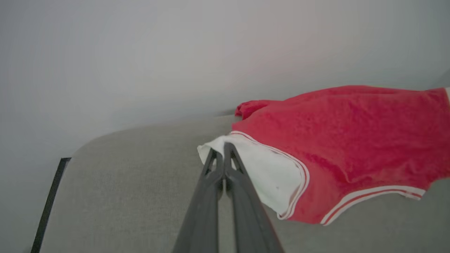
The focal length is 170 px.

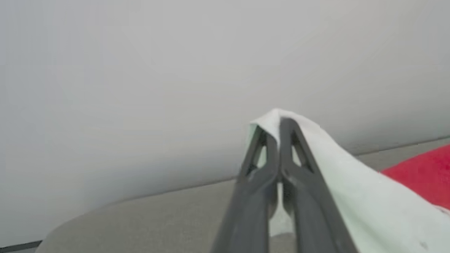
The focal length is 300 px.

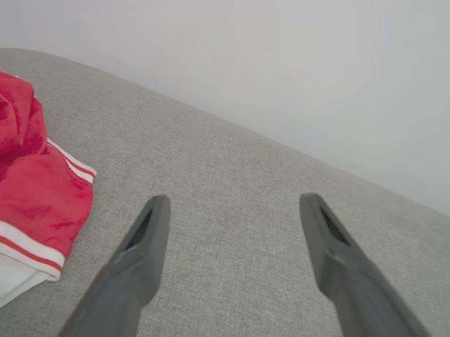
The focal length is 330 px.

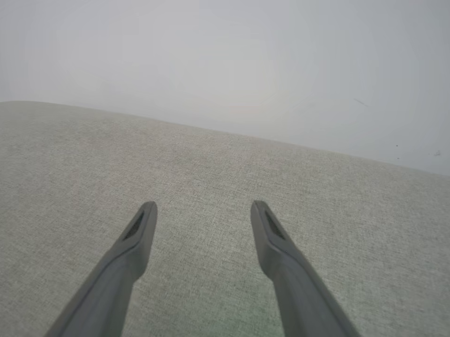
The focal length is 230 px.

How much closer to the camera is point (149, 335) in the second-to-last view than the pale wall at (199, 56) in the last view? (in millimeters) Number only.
227

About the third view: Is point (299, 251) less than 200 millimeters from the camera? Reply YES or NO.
NO

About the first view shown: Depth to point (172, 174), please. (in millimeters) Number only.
293

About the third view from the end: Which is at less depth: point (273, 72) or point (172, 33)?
point (172, 33)

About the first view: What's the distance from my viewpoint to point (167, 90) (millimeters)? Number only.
406

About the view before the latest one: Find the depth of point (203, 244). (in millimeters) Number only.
262

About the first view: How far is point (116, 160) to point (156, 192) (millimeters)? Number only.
112

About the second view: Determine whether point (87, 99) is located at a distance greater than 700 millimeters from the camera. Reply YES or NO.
NO

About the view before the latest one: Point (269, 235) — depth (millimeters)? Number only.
289

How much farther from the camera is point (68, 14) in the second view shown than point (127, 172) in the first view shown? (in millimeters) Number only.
80

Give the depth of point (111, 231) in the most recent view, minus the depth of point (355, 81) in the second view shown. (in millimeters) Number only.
-317

